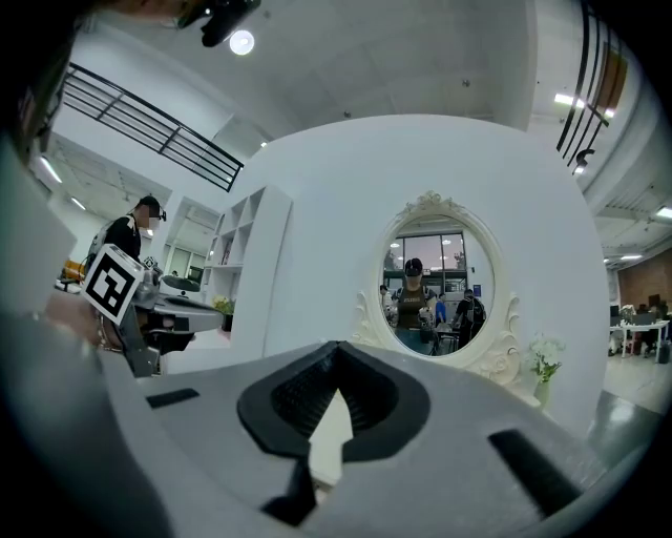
From the viewpoint of this photo, the spot at pixel x=238, y=316 is 84.1 cm away.
The depth of the spot at pixel x=319, y=319 is 79.5 cm.
Of the spot at pixel x=245, y=238 and the spot at pixel x=454, y=136, nearest the camera position is the spot at pixel x=454, y=136.
From the viewpoint of this photo, the spot at pixel x=405, y=349 is 52.4 cm away.
From the viewpoint of this photo, the spot at pixel x=331, y=152 is 119.1 cm away.
